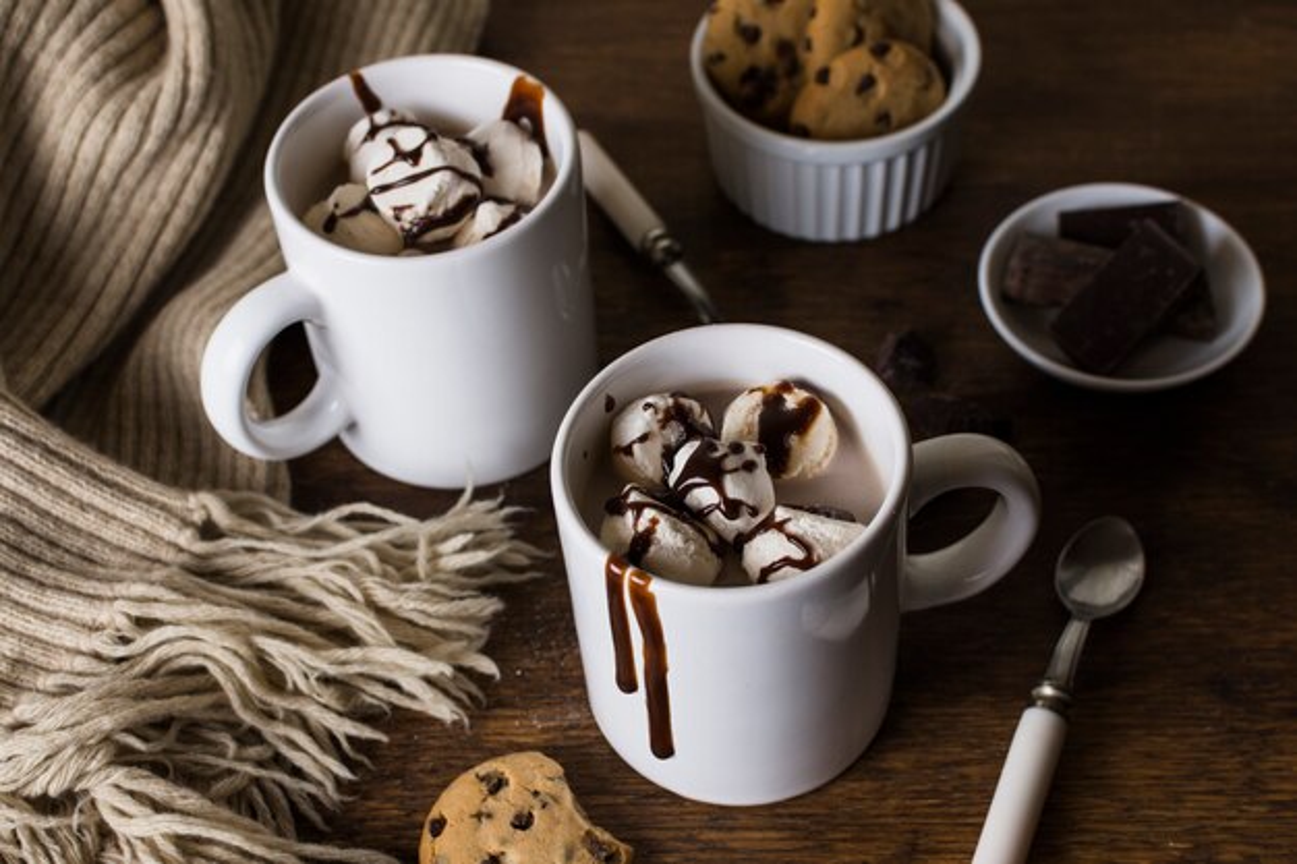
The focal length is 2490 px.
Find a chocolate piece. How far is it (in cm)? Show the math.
Pixel: (1126, 299)
Opposite edges: (1072, 357), (1177, 243)
Apparent span = √((1177 - 1072)² + (357 - 243)²) = 155 px
Actual span ≈ 4.4 cm
Depth = focal length × actual span / apparent span = 2490 × 4.4 / 155 = 70.7 cm
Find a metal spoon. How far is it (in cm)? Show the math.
Pixel: (641, 224)
Opposite edges: (577, 133), (715, 322)
Apparent span = √((715 - 577)² + (322 - 133)²) = 234 px
Actual span ≈ 7.0 cm
Depth = focal length × actual span / apparent span = 2490 × 7.0 / 234 = 74.5 cm
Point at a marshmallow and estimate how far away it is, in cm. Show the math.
Pixel: (659, 537)
Opposite edges: (606, 506), (719, 572)
Apparent span = √((719 - 606)² + (572 - 506)²) = 131 px
Actual span ≈ 3.1 cm
Depth = focal length × actual span / apparent span = 2490 × 3.1 / 131 = 58.9 cm
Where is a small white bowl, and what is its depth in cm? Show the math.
Pixel: (1159, 349)
Opposite edges: (978, 276), (1264, 309)
Apparent span = √((1264 - 978)² + (309 - 276)²) = 288 px
Actual span ≈ 8.3 cm
Depth = focal length × actual span / apparent span = 2490 × 8.3 / 288 = 71.8 cm
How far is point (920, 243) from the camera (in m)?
0.754
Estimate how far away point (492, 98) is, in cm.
69.2
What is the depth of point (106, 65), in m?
0.722
